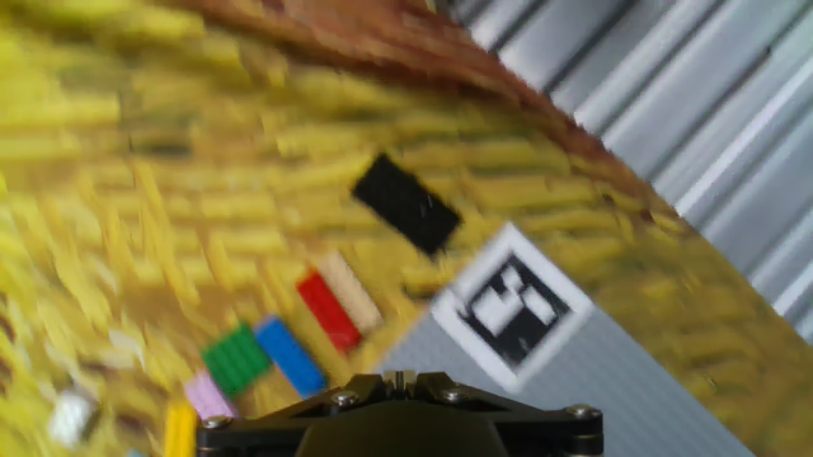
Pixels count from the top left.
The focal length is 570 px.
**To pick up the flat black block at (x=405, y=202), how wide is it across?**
about 3.0 cm

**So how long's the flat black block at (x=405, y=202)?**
about 6.3 cm

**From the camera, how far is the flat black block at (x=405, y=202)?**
about 33.8 cm

